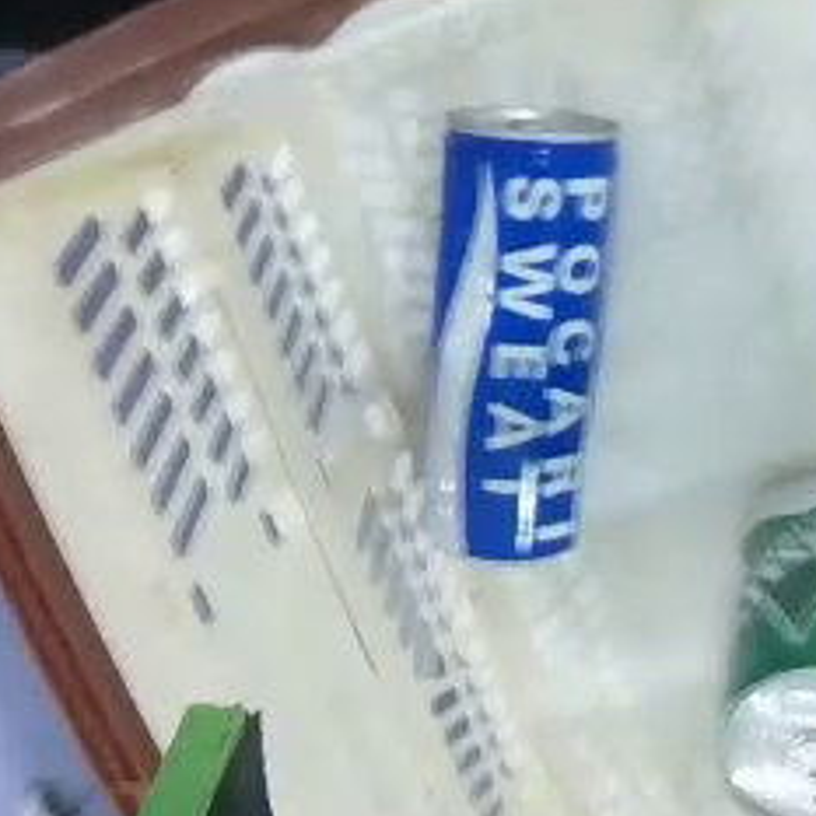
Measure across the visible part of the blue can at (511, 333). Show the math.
Physical size ≈ 4.7 cm
Edges: (435, 327), (599, 342)
Size in pixels = √((599 − 435)² + (342 − 327)²) = 165 px
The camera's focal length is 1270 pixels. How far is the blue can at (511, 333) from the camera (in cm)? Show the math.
Distance = focal length × physical size / size in pixels = 1270 × 4.7 / 165 = 36.2 cm
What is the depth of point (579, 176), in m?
0.35
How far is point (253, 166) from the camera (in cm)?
36.1
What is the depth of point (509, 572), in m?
0.43
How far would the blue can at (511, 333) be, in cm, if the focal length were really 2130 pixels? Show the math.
Distance = focal length × physical size / size in pixels = 2130 × 4.7 / 165 = 60.7 cm
